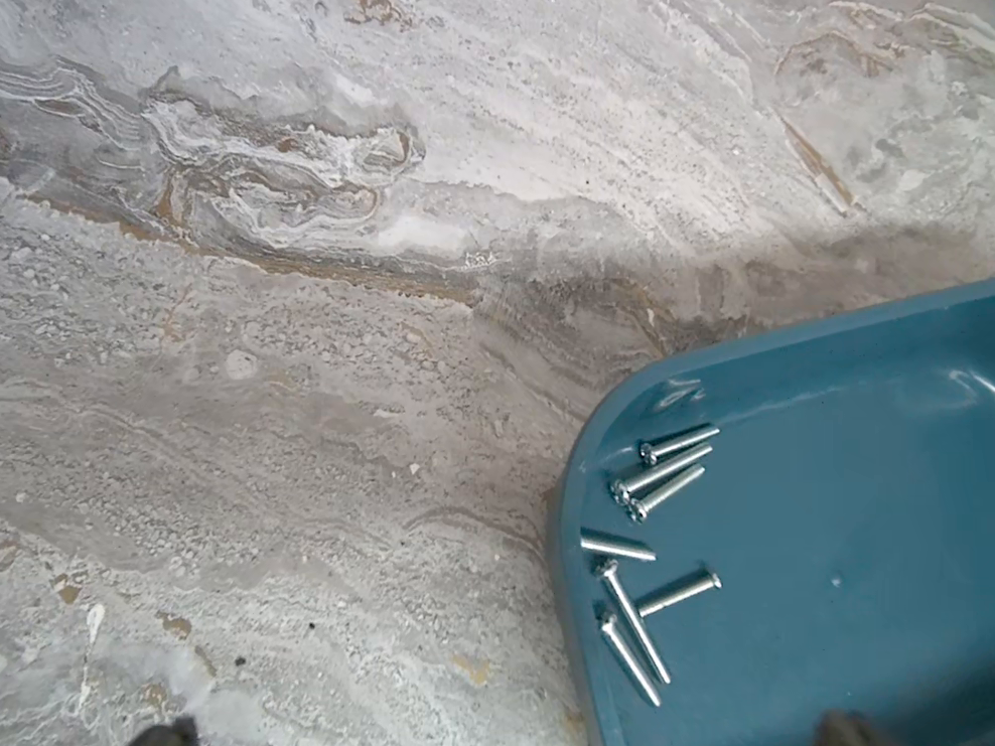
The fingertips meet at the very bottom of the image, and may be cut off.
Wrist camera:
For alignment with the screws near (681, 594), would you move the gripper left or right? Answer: right
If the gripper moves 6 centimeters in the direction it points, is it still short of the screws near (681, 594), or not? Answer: Yes.
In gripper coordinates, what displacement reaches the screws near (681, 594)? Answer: Right 6.3 centimeters / down 9.3 centimeters / forward 11.9 centimeters.
